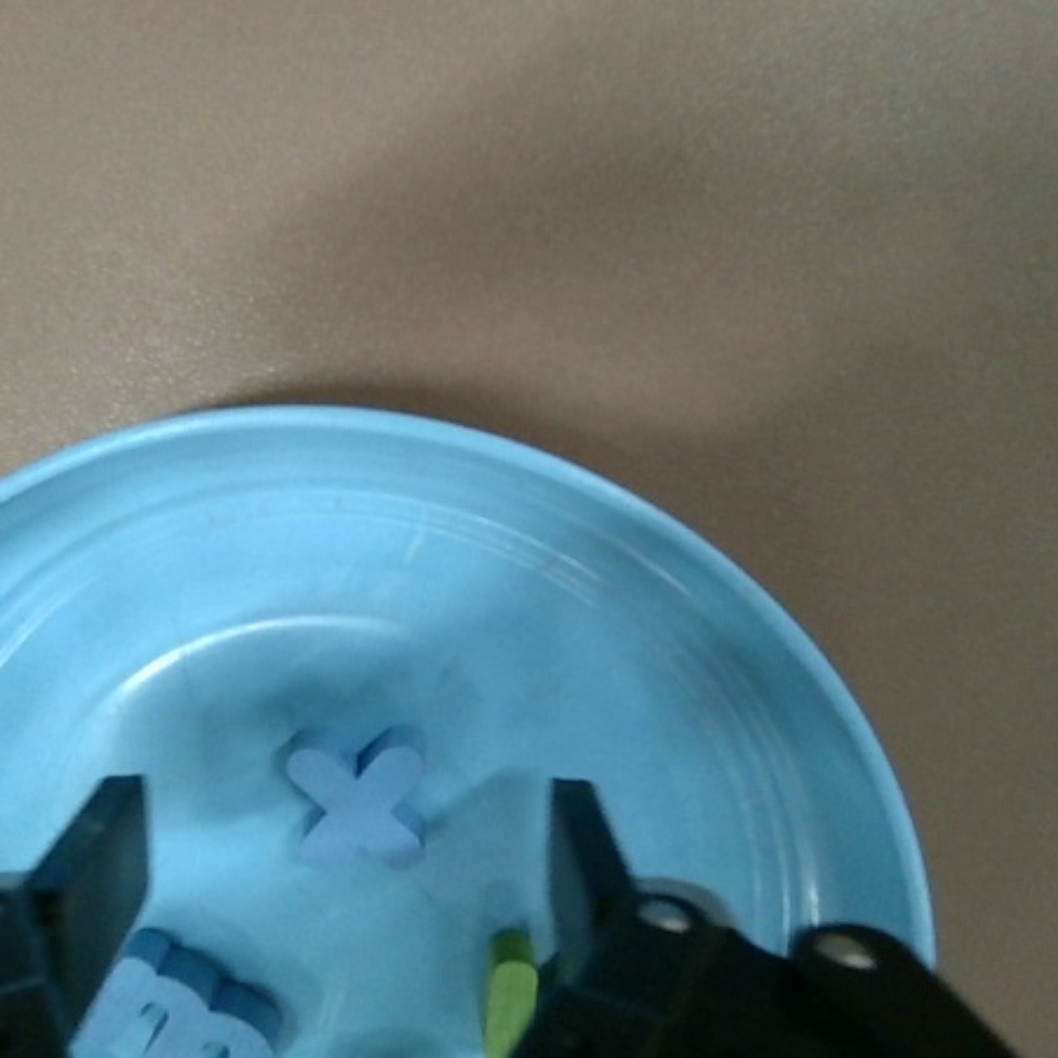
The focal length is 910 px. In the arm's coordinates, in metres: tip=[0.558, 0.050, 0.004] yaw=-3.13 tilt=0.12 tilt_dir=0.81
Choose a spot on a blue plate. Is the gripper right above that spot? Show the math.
Blue plate: pixel (184, 593)
Going straight down, the gripper lands at: (346, 845)
Offset right in the picture ≈ -0.027 m
Offset up in the picture ≈ 0.046 m
Picture right, in the arm's axes = (cos(yaw), sin(yaw)) = (cos(-3.13), sin(-3.13)) = (-1.000, -0.012)
Picture up, in the arm's axes = (-sin(yaw), cos(yaw)) = (0.012, -1.000)
Move = offset right × picture right + offset up × picture up = -0.027 × (-1.000, -0.012) + 0.046 × (0.012, -1.000) = (0.028, -0.046) m
Goal = tip + move = (0.558, 0.050) + (0.028, -0.046) = (0.586, 0.004) m
Distance to move = √(0.028² + (-0.046)²) = 0.054 m
Lined up (within 0.02 m)? 0.054 ≥ 0.02, so no
